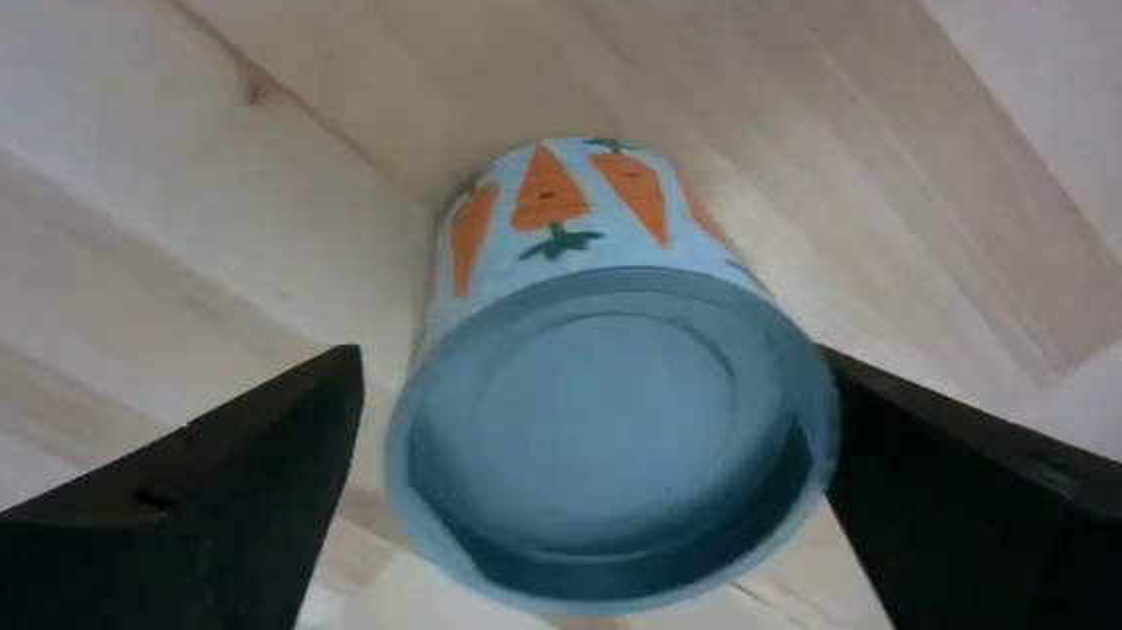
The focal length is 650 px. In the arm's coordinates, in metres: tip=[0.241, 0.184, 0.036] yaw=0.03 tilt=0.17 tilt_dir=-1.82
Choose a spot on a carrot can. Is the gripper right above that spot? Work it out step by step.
Carrot can: at (609, 393)
Going straight down, the gripper lands at: (594, 380)
Error right in the picture ≈ 0.001 m
Error up in the picture ≈ 0.006 m (as if seen from straight overhead; perspective puts the point's pixel below the landing spot)
Picture right, in the arm's axes = (cos(yaw), sin(yaw)) = (cos(0.03), sin(0.03)) = (1.000, 0.030)
Picture up, in the arm's axes = (-sin(yaw), cos(yaw)) = (-0.030, 1.000)
Move = error right · picture right + error up · picture up = 0.001 · (1.000, 0.030) + 0.006 · (-0.030, 1.000) = (0.001, 0.006) m
Goal = tip + move = (0.241, 0.184) + (0.001, 0.006) = (0.242, 0.190) m
Distance to move = √(0.001² + 0.006²) = 0.006 m
Lined up (within 0.02 m)? 0.006 < 0.02, so yes
